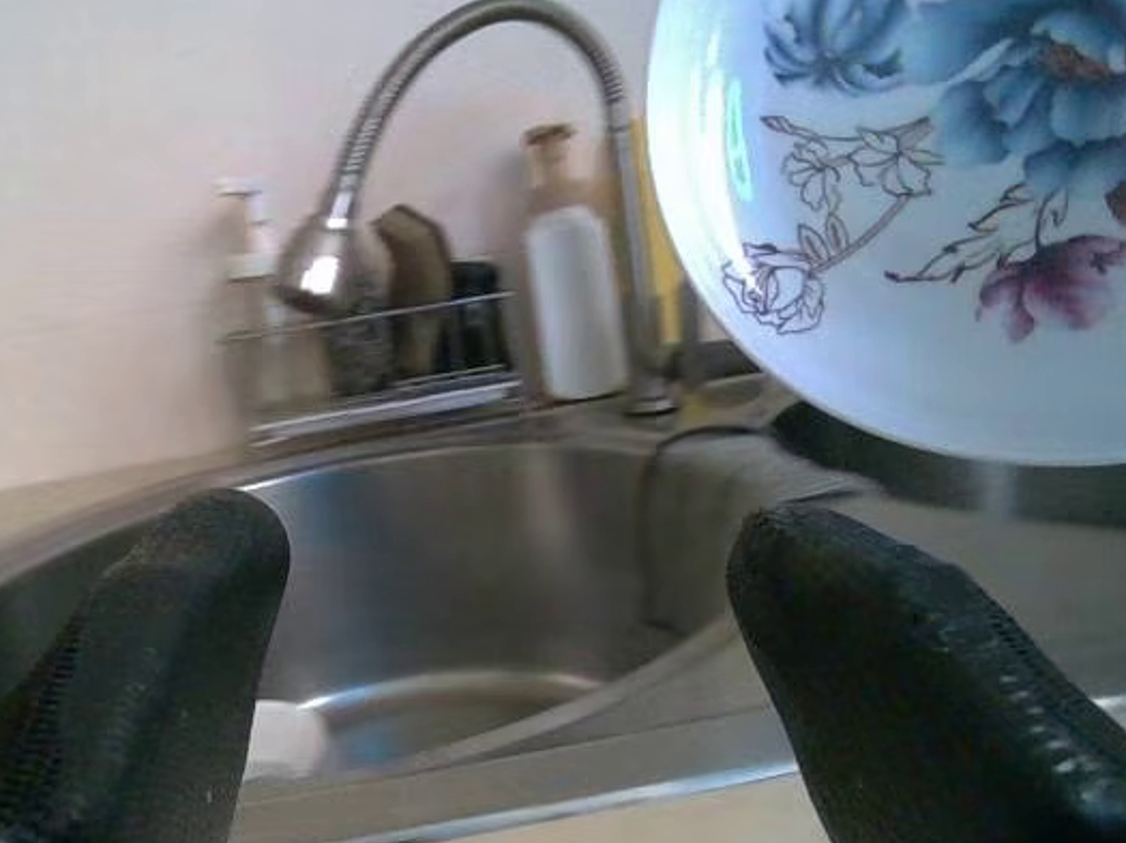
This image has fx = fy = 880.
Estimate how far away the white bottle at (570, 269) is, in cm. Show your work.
Physical span: about 19.5 cm
Edges: (549, 125), (590, 398)
Span in the image = sqrt((590 - 549)^2 + (398 - 125)^2) = 276 px
Distance = focal length * physical span / span in the image = 880 * 19.5 / 276 = 62.2 cm
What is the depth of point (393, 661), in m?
0.586
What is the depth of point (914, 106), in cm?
25.2
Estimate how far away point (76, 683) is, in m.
0.063
